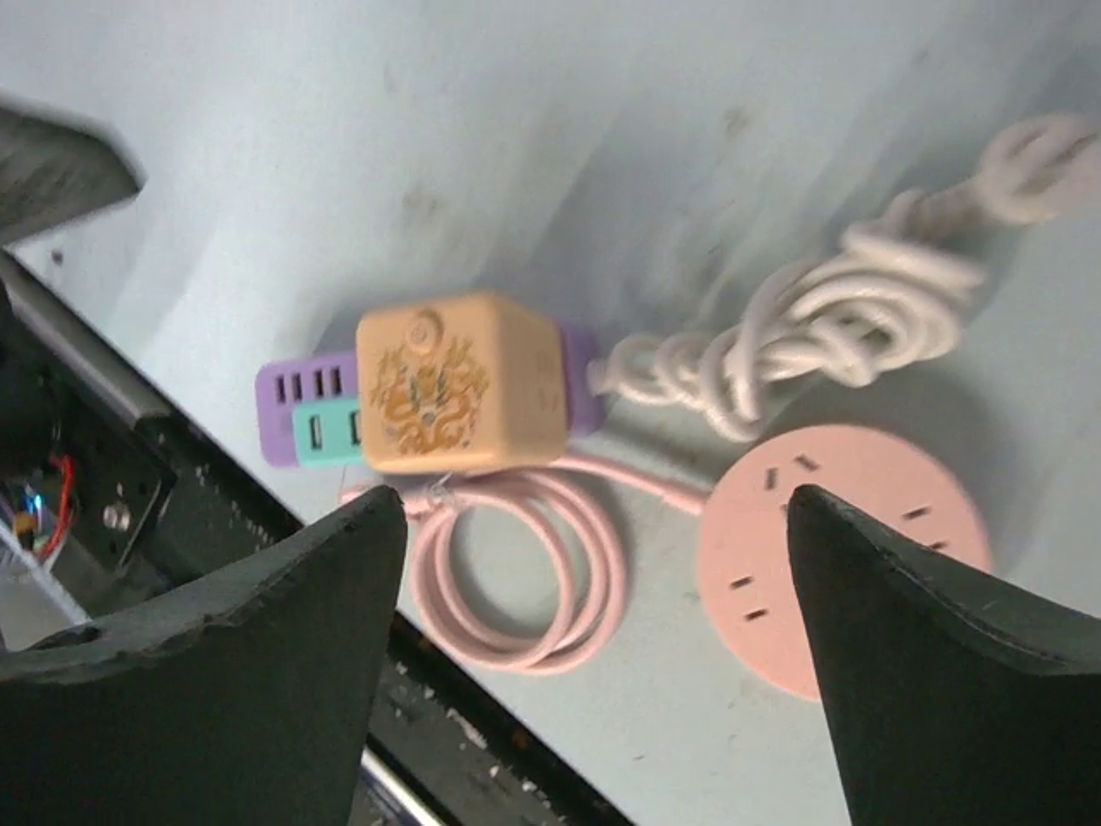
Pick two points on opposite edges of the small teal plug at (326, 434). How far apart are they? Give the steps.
Real size ≈ 2.4 cm
Opposite edges: (324, 400), (329, 466)
Size in pixels = √((329 − 324)² + (466 − 400)²) = 66 px
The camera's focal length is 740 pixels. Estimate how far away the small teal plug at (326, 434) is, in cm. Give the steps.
Depth = focal length × real size ÷ size in pixels = 740 × 2.4 ÷ 66 = 26.9 cm
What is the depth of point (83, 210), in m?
0.125
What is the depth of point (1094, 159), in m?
0.237
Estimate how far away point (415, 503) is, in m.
0.323
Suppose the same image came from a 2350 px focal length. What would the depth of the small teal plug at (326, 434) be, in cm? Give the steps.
Depth = focal length × real size ÷ size in pixels = 2350 × 2.4 ÷ 66 = 85.5 cm
